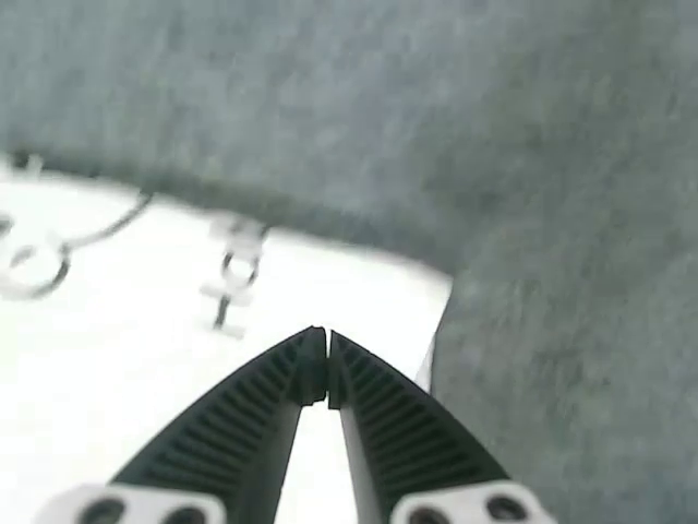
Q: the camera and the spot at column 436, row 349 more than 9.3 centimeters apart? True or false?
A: true
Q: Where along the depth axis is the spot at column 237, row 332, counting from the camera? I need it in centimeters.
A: around 19.5 centimeters
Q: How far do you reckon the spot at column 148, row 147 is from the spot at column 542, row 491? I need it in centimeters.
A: around 20.8 centimeters
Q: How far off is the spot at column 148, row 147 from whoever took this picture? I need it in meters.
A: around 0.184 meters
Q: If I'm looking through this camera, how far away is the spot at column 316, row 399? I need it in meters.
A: around 0.122 meters
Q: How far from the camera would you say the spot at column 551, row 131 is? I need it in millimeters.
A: around 180 millimeters
